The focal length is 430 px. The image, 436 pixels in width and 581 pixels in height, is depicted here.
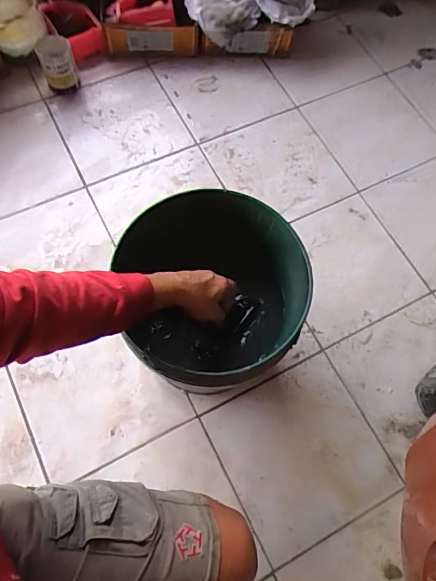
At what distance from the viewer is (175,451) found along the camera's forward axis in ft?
2.705

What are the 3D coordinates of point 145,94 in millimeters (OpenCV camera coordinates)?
(-192, -520, 1141)

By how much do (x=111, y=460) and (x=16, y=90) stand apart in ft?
3.142

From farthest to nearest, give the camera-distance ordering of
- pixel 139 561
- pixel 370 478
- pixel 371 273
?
1. pixel 371 273
2. pixel 370 478
3. pixel 139 561

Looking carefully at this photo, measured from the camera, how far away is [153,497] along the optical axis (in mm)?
578

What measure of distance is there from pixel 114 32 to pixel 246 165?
0.481 meters

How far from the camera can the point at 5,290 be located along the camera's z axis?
0.455m

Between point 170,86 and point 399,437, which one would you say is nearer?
point 399,437

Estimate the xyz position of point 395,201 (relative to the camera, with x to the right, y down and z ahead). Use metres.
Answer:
(0.438, -0.218, 1.059)

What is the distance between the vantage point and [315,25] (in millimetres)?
1350

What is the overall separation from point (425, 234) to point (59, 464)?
0.944 meters

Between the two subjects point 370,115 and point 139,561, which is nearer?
point 139,561

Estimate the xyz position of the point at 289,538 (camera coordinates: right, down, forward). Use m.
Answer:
(0.130, 0.449, 0.778)

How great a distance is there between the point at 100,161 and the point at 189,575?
35.38 inches

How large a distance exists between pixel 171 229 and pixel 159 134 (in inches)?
18.05

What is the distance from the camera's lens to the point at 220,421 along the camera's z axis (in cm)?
85.3

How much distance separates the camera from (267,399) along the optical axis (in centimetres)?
86.4

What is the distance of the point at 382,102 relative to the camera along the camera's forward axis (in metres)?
1.156

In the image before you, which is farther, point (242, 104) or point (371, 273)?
point (242, 104)

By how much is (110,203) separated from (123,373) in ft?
1.341

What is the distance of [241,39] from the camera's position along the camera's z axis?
44.41 inches

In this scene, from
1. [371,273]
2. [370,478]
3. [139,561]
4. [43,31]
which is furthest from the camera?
[43,31]

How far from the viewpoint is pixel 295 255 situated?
70.7 cm
